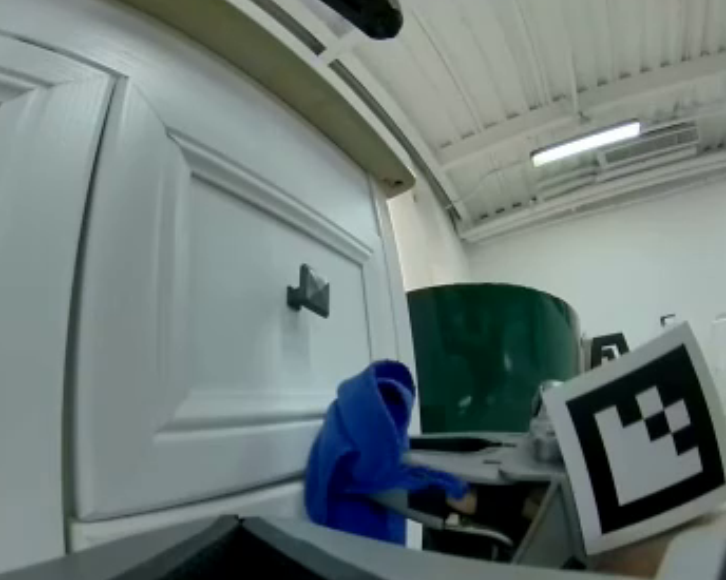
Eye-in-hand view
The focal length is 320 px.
[request] The surface at column 119, row 112 closer than the surface at column 218, row 182?
[reply] Yes.
[request] Camera-to-surface at column 205, row 114 range? A rough figure will do.
[reply] Around 0.19 m.
[request] How far is it from the surface at column 226, row 534 over to the surface at column 391, row 564? A rough figure will do.
[reply] Around 0.05 m.
[request] Of the surface at column 13, row 342 and the surface at column 197, row 131, which has the smaller depth?
[reply] The surface at column 13, row 342.
[request] what's the real distance the surface at column 13, row 342 to the surface at column 197, row 131
A rough figure will do.
[reply] Around 0.16 m.
[request] Compute the depth of the surface at column 391, row 564 in camera coordinates. A rough figure will do.
[reply] Around 0.07 m.
[request] At what distance from the camera does the surface at column 226, row 534 appear? A rough figure will do.
[reply] Around 0.07 m.
